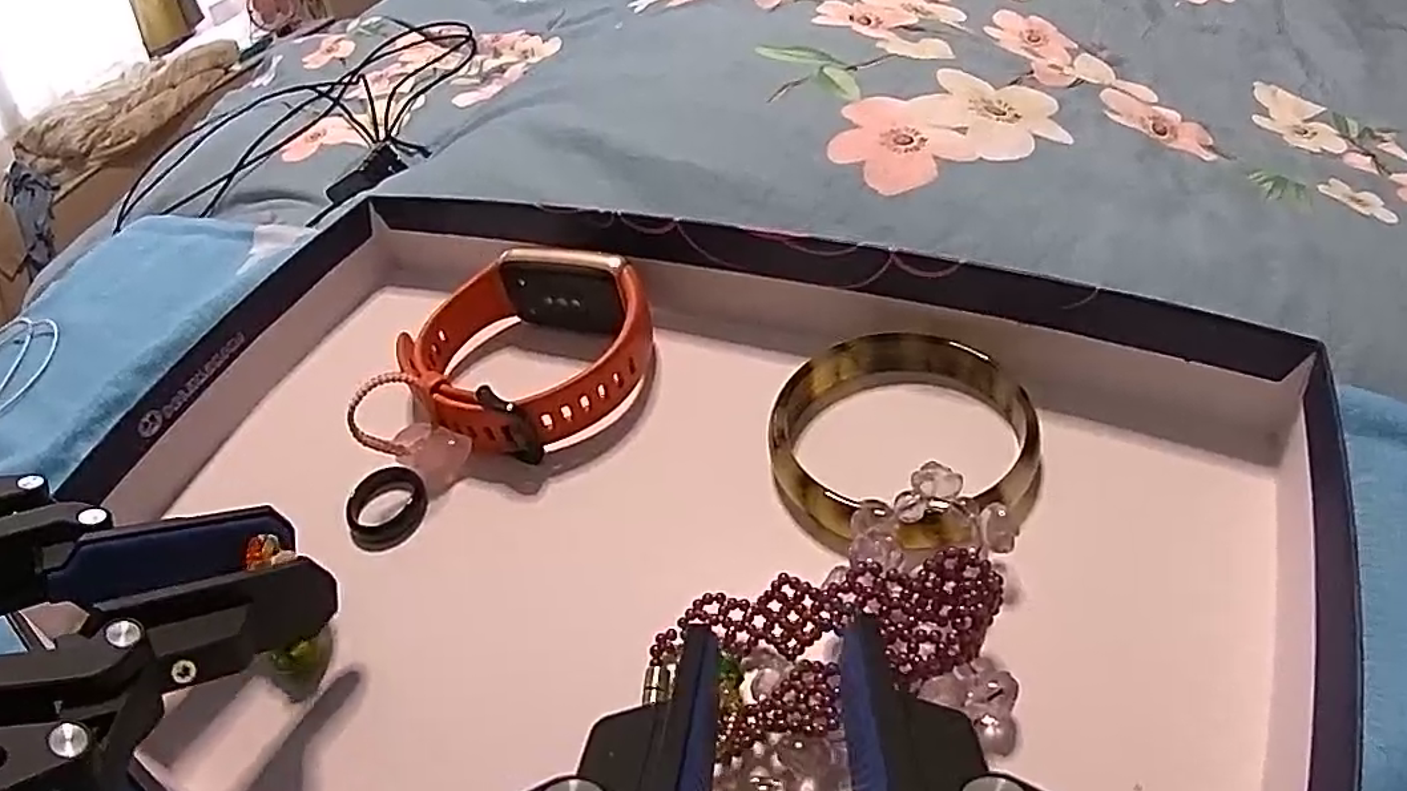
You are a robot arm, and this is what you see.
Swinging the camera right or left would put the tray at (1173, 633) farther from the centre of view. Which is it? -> left
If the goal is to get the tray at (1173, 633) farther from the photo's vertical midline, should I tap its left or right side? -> left
